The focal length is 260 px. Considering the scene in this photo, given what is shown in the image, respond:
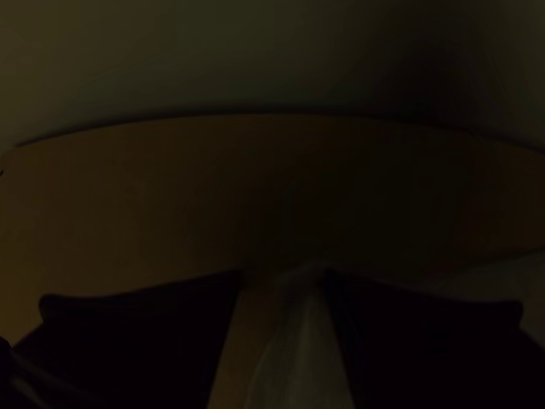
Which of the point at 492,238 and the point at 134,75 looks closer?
the point at 492,238

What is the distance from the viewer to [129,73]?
5.62 inches

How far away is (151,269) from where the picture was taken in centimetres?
11.9

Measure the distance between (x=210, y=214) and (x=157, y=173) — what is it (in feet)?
0.141

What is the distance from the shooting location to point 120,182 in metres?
0.138

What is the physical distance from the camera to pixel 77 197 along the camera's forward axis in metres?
0.136

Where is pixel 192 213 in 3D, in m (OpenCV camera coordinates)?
(-0.041, 0.004, 0.129)

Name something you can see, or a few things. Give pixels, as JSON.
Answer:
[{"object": "shirt", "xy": [303, 356]}]

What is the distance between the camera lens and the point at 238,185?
0.134 meters

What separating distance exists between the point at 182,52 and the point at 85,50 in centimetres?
7.0

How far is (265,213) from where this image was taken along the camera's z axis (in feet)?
0.422

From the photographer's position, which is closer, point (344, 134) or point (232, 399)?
point (232, 399)

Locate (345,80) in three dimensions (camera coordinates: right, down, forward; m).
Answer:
(0.048, -0.083, 0.156)

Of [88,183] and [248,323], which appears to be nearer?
[248,323]

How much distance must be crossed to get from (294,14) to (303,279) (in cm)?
13.3

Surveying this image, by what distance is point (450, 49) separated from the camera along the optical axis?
116 mm

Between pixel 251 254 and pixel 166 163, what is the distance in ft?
0.239

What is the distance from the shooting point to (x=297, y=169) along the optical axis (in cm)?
13.7
